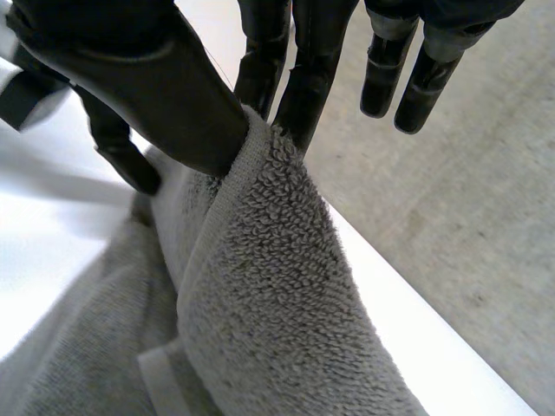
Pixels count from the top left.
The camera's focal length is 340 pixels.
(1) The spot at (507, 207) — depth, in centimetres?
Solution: It's roughly 60.7 cm from the lens.
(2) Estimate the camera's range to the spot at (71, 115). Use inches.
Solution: Estimated at 19.5 in.
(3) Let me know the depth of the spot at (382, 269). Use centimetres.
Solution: Maybe 69.0 cm.
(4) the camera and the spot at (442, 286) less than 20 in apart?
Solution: nope
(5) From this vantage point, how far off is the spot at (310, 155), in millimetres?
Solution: I'd estimate 887 mm.
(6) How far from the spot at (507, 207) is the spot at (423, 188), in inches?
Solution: About 6.0 in, straight-line.
